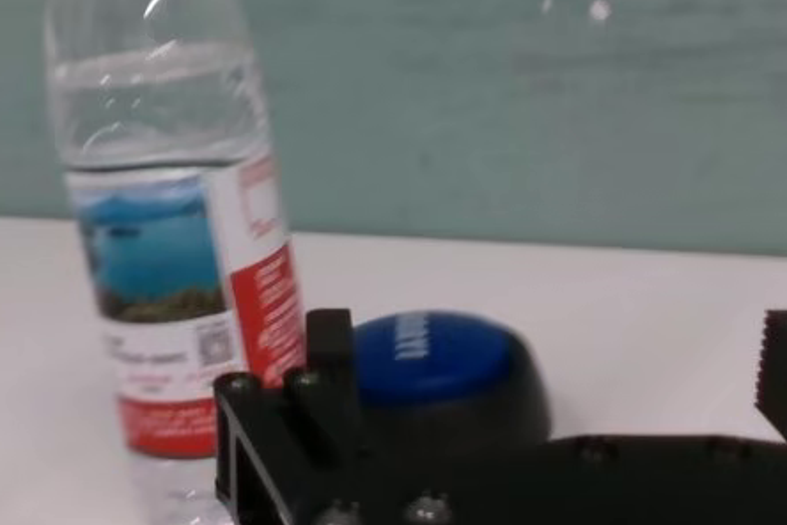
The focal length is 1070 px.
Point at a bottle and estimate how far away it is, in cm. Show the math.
Pixel: (158, 109)
Opposite edges: (70, 191), (270, 155)
Size in the image = sqrt((270 - 70)**2 + (191 - 155)**2) = 203 px
True size ~ 5.9 cm
Depth = focal length * true size / size in the image = 1070 * 5.9 / 203 = 31.1 cm
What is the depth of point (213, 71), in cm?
30.1
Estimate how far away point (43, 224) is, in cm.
78.2
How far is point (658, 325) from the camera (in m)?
0.45
